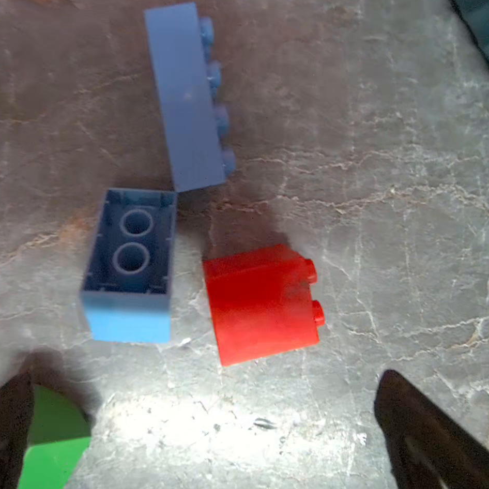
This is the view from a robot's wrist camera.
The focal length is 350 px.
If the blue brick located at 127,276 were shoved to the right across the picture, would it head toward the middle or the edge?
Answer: The middle
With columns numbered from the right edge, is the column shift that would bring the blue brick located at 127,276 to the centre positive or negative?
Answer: Negative
